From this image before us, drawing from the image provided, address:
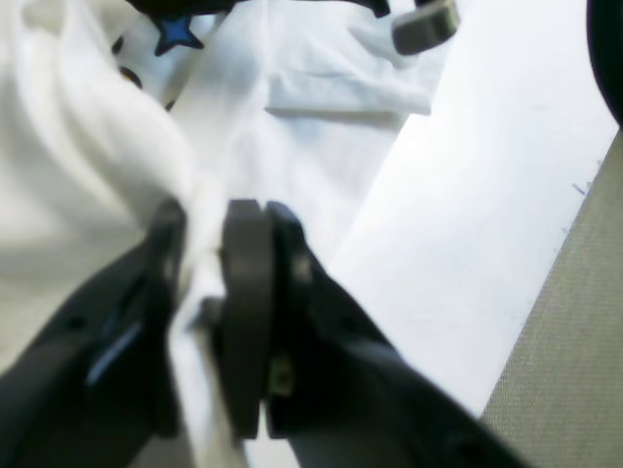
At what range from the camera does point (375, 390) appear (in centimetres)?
7.4

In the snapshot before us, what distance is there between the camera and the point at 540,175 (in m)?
0.301

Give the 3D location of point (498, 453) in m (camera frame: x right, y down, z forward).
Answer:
(0.021, 0.025, 0.066)

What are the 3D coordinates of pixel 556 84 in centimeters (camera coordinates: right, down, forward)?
(12.8, -7.9, 32.7)

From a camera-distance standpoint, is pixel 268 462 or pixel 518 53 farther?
pixel 518 53

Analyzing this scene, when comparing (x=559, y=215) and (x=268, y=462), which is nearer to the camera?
(x=268, y=462)

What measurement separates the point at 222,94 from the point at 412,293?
114 millimetres

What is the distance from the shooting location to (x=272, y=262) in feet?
0.327

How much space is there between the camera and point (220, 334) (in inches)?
3.76

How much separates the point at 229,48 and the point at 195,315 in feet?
0.515

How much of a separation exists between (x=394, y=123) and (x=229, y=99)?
7.9 centimetres

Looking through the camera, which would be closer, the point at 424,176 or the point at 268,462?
the point at 268,462

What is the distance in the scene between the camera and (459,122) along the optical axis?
0.283 m

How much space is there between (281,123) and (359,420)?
169 mm

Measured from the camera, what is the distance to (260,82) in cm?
22.6

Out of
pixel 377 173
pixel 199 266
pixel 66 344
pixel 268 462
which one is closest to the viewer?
pixel 66 344

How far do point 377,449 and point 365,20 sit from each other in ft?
0.738

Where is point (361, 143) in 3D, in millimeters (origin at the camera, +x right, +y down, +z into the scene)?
(20, -38, 246)

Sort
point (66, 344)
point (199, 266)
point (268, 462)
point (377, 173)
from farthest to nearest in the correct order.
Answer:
point (377, 173) → point (268, 462) → point (199, 266) → point (66, 344)

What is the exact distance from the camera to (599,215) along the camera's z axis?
4.431ft

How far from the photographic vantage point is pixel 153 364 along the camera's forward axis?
9.2 cm

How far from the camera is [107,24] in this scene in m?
0.210

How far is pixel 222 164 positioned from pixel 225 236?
0.114m
